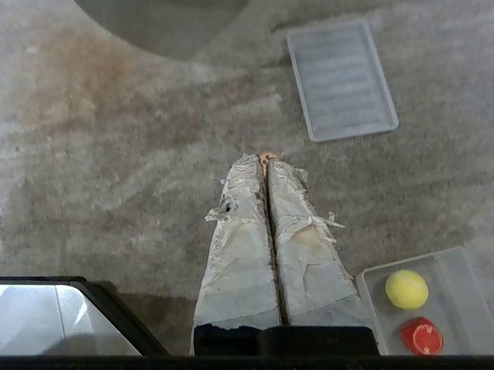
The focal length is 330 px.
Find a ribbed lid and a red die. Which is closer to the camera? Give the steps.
Ribbed lid: pixel (341, 80), depth ≈ 71.0 cm
Red die: pixel (422, 336), depth ≈ 53.0 cm
Depths: 53.0 < 71.0
Answer: red die
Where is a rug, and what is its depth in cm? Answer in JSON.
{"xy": [109, 181], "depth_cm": 68.9}
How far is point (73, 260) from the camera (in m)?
0.653
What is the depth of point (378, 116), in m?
0.683
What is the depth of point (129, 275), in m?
0.639
